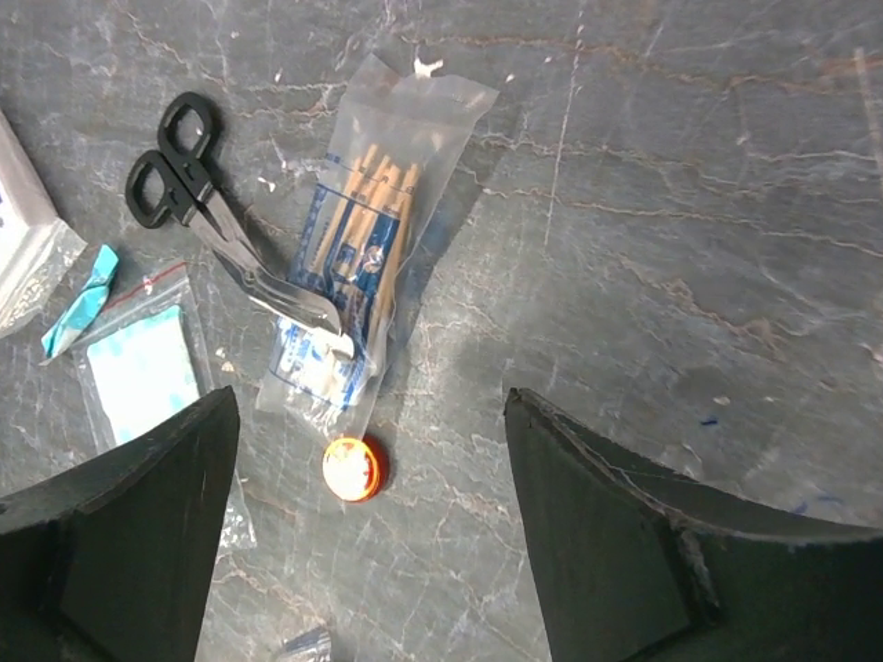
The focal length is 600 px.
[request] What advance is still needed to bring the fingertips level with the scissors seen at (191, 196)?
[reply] Along the gripper's pointing direction, the scissors seen at (191, 196) lies ahead of the fingertips by 12.1 cm.
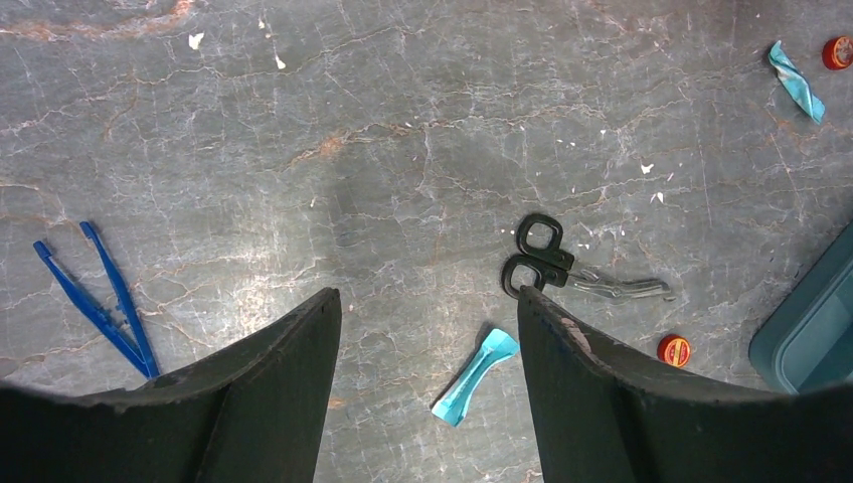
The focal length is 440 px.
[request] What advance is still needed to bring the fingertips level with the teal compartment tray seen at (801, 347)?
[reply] Along the gripper's pointing direction, the teal compartment tray seen at (801, 347) lies ahead of the fingertips by 8.6 cm.
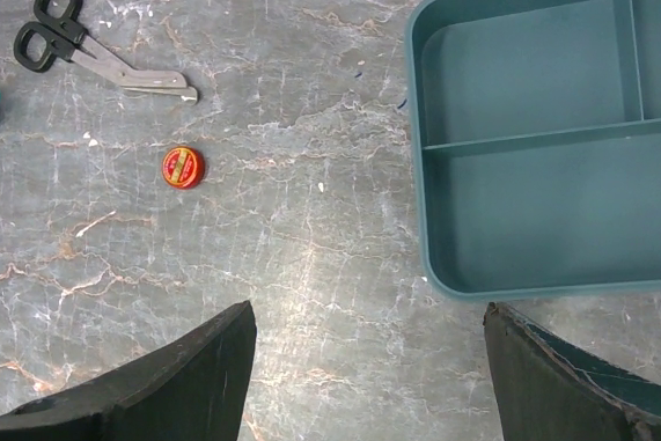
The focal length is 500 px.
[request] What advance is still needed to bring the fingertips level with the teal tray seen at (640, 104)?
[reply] Along the gripper's pointing direction, the teal tray seen at (640, 104) lies ahead of the fingertips by 12.4 cm.
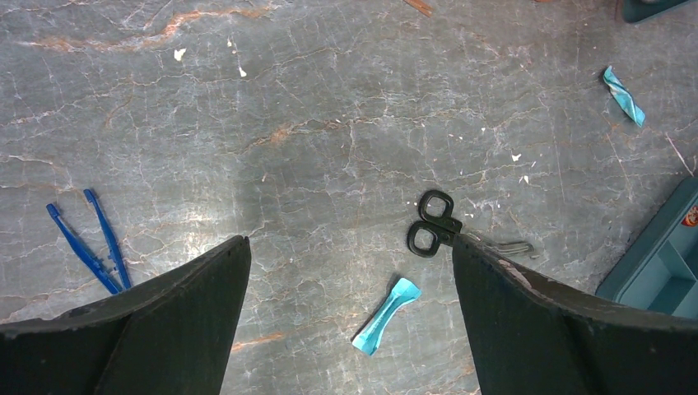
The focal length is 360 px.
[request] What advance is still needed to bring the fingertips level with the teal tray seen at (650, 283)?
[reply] Along the gripper's pointing direction, the teal tray seen at (650, 283) lies ahead of the fingertips by 10.0 cm.
